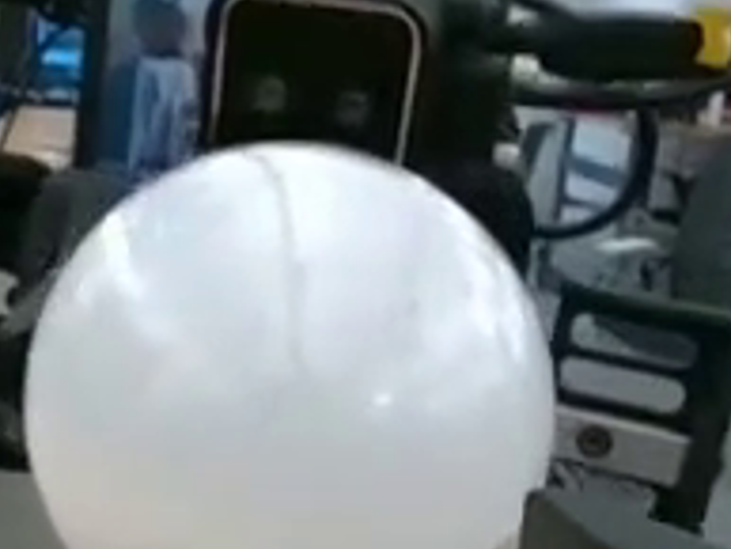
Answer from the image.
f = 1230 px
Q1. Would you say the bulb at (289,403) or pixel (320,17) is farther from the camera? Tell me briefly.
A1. Depth comparison of the bulb at (289,403) and pixel (320,17): the farther is pixel (320,17).

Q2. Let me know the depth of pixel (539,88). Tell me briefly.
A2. The range from the camera to pixel (539,88) is 33.0 cm.

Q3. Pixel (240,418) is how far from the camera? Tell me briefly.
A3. Pixel (240,418) is at a depth of 12.5 cm.

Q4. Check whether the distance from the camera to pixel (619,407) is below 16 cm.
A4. no

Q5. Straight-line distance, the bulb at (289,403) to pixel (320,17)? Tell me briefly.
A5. The vector from the bulb at (289,403) to pixel (320,17) has a length of 17.0 cm.

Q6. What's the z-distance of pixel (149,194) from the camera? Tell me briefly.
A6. Measured from the camera, pixel (149,194) is 13.7 cm away.

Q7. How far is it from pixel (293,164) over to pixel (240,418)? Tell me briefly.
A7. The distance separating pixel (293,164) and pixel (240,418) is roughly 3.2 cm.

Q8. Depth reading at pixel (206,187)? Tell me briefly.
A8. Measured from the camera, pixel (206,187) is 13.7 cm away.

